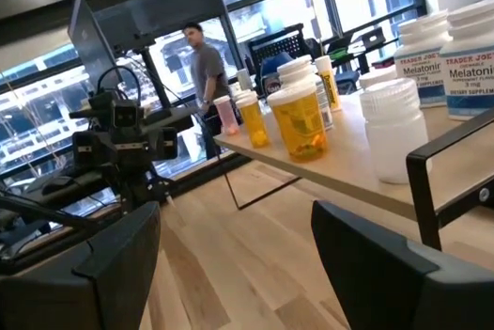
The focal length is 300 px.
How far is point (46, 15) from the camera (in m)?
3.343
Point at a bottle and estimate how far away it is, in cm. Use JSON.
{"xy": [396, 128], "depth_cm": 18.4}
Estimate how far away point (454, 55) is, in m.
0.225
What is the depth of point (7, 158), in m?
3.465
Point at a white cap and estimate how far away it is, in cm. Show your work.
Position in the image: (379, 75)
Opposite edges: (359, 83), (396, 70)
Apparent size = √((396 − 359)² + (83 − 70)²) = 39 px
Physical size ≈ 2.9 cm
Distance = focal length × physical size ÷ apparent size = 300 × 2.9 ÷ 39 = 22.3 cm
